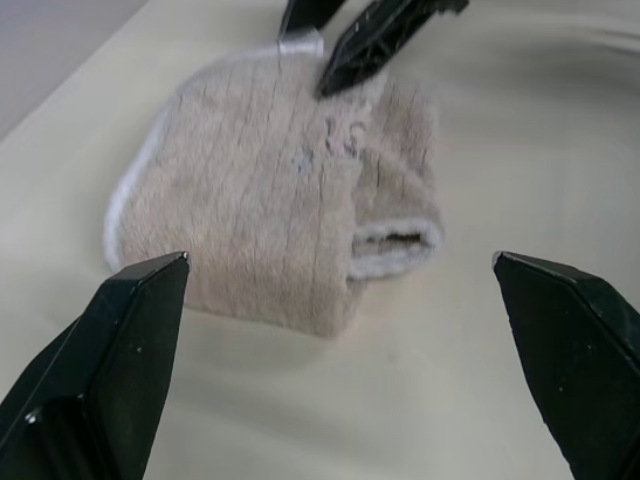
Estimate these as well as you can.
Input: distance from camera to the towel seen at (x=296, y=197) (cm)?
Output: About 20.1cm.
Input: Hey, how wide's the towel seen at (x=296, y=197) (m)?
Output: About 0.147m.
